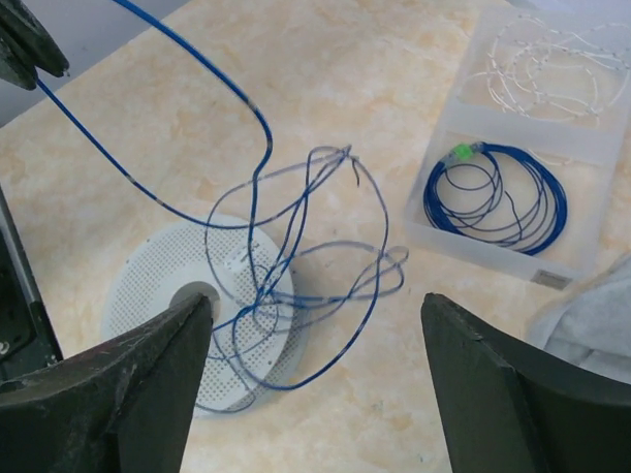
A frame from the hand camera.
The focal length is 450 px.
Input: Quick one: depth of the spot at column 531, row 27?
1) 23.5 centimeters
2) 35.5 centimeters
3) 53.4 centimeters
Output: 3
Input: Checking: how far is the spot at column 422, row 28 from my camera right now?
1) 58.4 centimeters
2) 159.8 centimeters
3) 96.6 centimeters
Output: 1
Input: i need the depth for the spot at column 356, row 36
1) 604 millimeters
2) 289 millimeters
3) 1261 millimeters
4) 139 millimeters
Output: 1
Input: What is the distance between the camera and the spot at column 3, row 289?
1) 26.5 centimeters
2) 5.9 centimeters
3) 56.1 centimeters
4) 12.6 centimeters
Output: 3
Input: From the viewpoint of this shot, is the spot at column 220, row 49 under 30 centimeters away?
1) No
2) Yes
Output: 1
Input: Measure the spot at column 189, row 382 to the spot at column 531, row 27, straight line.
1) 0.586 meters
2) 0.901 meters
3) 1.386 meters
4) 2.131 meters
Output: 1
